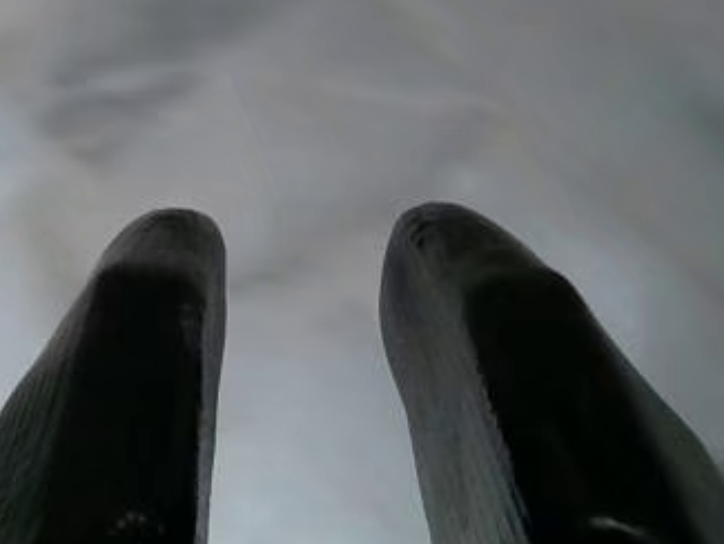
Q: Is it the spot at pixel (x=651, y=413) or the spot at pixel (x=61, y=10) that's farther from the camera? Use a full sentence.
A: Comparing the spot at pixel (x=651, y=413) with the spot at pixel (x=61, y=10), the object at greater depth is the spot at pixel (x=61, y=10).
Q: camera to the spot at pixel (x=511, y=27) distance pls
Use metres. Use a full sentence.
A: The range from the camera to the spot at pixel (x=511, y=27) is 0.798 meters.
Q: Say which is nearer to the lens: the spot at pixel (x=531, y=279) or the spot at pixel (x=698, y=215). Use a full sentence.
A: Of the spot at pixel (x=531, y=279) and the spot at pixel (x=698, y=215), the one in front from the camera's view is the spot at pixel (x=531, y=279).
Q: what depth is the spot at pixel (x=680, y=103) at
Use metres. Tell me briefly.
A: The spot at pixel (x=680, y=103) sits 0.829 meters from the camera.
Q: Guess how far the spot at pixel (x=486, y=23) is from the lens. Use metres. Use a full sentence.
A: As far as I can tell, the spot at pixel (x=486, y=23) is 0.794 meters from the camera.
Q: Calculate the distance from the spot at pixel (x=511, y=27) to the spot at pixel (x=61, y=10). Use metres. Reply in plain English.
A: Straight-line distance, the spot at pixel (x=511, y=27) to the spot at pixel (x=61, y=10): 0.402 meters.
